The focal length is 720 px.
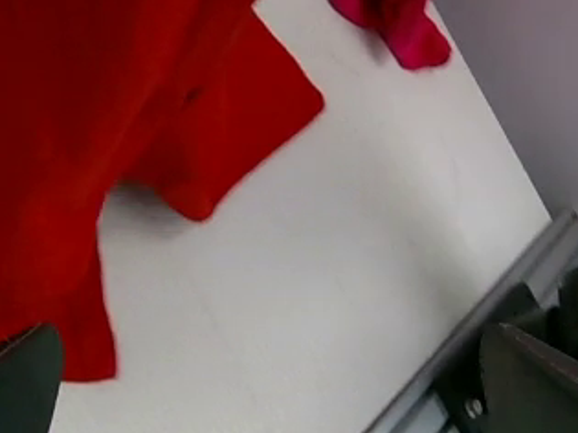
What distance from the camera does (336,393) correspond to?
1.606ft

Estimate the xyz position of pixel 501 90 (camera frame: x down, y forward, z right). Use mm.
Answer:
(-150, 875, 255)

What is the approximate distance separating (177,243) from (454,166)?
14.36 inches

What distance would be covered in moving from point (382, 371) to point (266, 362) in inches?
4.46

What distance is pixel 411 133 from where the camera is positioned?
0.684m

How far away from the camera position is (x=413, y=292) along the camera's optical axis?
594mm

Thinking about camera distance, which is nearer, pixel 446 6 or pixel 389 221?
pixel 389 221

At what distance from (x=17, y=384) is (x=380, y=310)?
45.2 centimetres

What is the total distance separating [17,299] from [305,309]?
22.0cm

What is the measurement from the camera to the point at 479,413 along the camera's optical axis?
0.564 meters

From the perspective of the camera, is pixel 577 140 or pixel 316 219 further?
pixel 577 140

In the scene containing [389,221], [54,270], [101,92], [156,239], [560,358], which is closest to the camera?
[560,358]

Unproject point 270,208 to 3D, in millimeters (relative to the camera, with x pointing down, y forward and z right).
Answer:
(-5, 512, -13)

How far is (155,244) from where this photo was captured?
0.431 m

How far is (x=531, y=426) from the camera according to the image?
121 mm

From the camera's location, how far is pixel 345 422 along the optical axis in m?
0.484

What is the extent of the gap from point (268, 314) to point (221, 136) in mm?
124

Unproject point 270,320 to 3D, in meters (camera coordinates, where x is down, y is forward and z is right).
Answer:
(0.069, 0.472, -0.012)

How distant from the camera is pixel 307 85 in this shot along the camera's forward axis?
0.582 meters

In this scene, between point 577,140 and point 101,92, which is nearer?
point 101,92

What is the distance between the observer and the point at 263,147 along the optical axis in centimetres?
52.5

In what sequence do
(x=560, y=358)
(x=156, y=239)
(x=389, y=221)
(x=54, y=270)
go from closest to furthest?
(x=560, y=358), (x=54, y=270), (x=156, y=239), (x=389, y=221)

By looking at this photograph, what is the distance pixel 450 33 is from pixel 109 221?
583 millimetres
